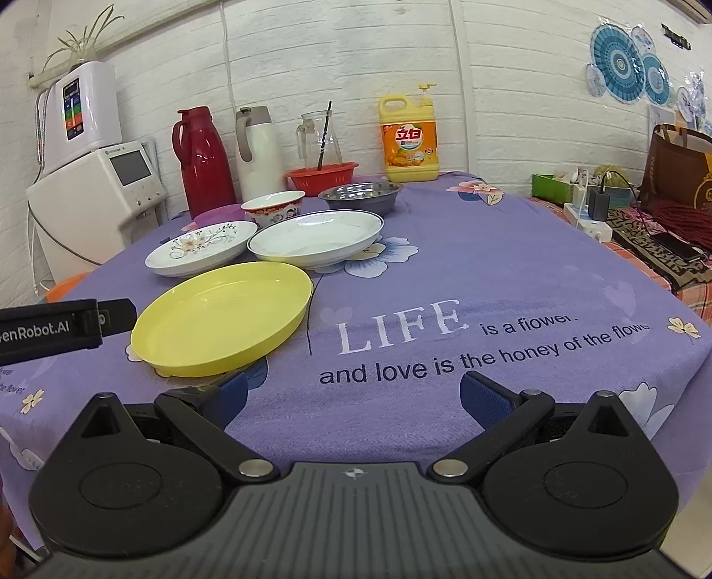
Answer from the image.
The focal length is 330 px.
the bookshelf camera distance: No bookshelf in this image.
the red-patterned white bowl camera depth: 20.0 inches.
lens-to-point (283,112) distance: 33.4 inches.
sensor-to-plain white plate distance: 18.2 inches.
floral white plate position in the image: (200,247)
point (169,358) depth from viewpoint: 10.0 inches.
